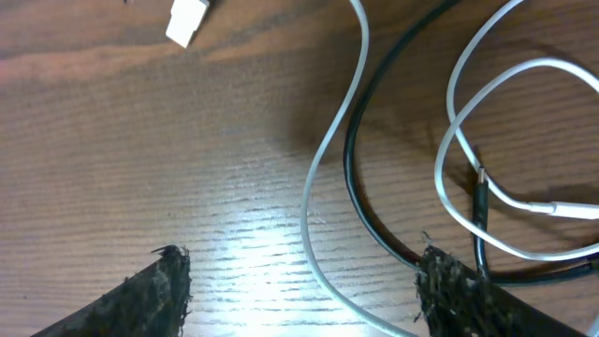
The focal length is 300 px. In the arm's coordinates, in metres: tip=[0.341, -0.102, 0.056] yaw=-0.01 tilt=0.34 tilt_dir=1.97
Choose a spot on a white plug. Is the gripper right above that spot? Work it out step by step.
White plug: at (185, 20)
Spot straight below the gripper: (314, 218)
Gap right in the image ≈ -0.068 m
Gap up in the image ≈ 0.102 m
Image right, in the arm's axes = (cos(yaw), sin(yaw)) = (cos(-0.01), sin(-0.01)) = (1.000, -0.010)
Image up, in the arm's axes = (-sin(yaw), cos(yaw)) = (0.010, 1.000)
Move = gap right × image right + gap up × image up = -0.068 × (1.000, -0.010) + 0.102 × (0.010, 1.000) = (-0.067, 0.103) m
New position = tip + move = (0.341, -0.102) + (-0.067, 0.103) = (0.274, 0.001) m
Distance to move = √((-0.067)² + 0.103²) = 0.123 m
Lined up (within 0.02 m)? 0.123 ≥ 0.02, so no
